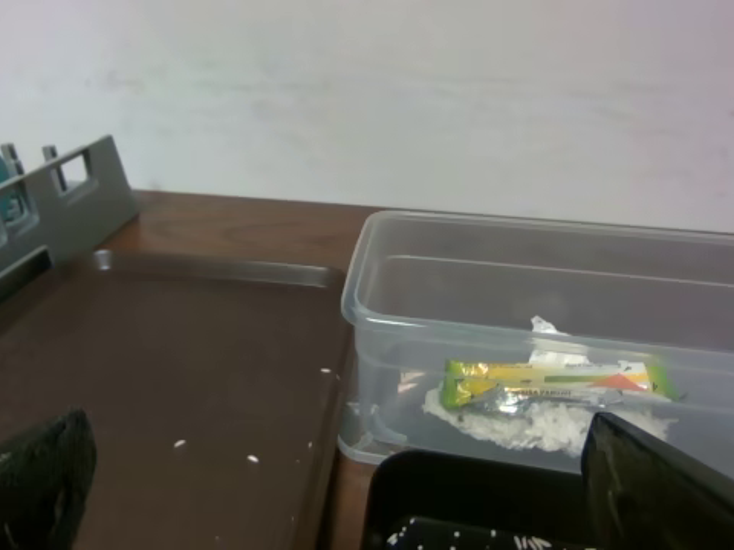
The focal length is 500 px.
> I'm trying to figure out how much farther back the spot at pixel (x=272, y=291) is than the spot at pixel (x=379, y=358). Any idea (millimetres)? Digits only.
178
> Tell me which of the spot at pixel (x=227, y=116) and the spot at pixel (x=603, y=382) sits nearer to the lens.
spot at pixel (x=603, y=382)
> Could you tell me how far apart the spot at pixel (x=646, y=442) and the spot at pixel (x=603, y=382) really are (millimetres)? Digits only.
231
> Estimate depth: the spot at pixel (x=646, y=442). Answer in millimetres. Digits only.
82
